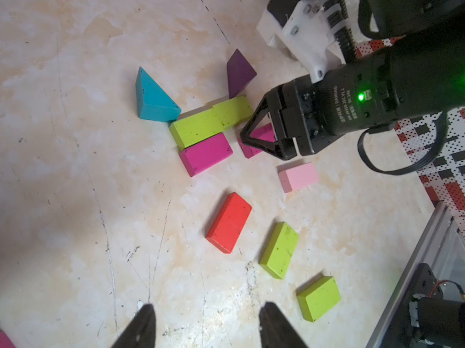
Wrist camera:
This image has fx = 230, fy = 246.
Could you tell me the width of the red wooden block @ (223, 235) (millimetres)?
33 mm.

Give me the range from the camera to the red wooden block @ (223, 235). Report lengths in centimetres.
24.4 cm.

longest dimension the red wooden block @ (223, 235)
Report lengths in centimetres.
6.1 cm.

